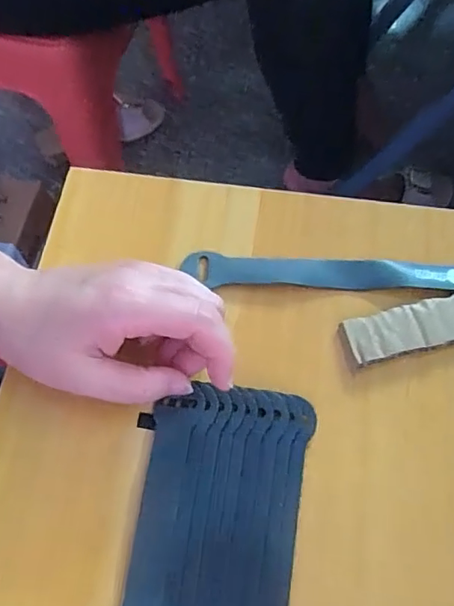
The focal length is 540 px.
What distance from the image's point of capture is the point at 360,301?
310mm

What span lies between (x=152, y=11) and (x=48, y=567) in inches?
24.09

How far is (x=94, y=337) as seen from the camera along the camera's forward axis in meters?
0.24

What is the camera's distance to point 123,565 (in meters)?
0.26

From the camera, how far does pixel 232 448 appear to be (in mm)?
265

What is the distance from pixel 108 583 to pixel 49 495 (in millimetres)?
53

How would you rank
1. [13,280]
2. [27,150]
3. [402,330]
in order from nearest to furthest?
[13,280] < [402,330] < [27,150]

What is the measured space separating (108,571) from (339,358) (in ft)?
0.53

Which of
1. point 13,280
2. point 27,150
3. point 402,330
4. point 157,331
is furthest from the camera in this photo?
point 27,150

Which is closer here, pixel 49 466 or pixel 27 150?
pixel 49 466

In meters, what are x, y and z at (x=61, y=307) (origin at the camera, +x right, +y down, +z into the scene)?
(-0.075, 0.003, 0.244)

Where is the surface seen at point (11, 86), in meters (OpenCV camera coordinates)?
(-0.283, -0.281, 0.732)

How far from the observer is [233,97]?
3.704ft

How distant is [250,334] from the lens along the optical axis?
300 millimetres

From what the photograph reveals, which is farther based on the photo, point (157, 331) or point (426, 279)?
point (426, 279)

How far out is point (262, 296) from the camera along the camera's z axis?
308 mm

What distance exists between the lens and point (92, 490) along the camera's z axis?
269 millimetres

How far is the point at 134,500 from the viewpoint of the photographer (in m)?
0.27

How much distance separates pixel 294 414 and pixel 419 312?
94 mm

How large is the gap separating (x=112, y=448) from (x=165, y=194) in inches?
6.58

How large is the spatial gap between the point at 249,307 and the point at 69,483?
0.14m

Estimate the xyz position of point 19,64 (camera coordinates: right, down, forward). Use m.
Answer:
(-0.260, -0.295, 0.700)
